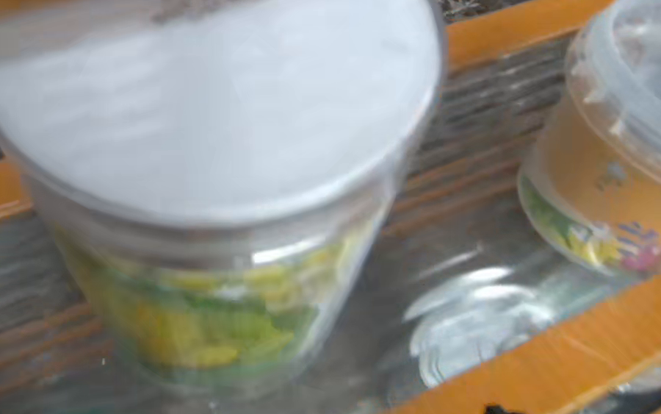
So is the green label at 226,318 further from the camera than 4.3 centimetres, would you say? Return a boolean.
true
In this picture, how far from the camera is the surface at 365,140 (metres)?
0.074 metres
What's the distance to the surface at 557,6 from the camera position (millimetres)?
256 millimetres
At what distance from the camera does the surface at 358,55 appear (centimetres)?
8.2 centimetres
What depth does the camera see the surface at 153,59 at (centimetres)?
7.5 centimetres
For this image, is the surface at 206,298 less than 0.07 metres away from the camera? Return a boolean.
false
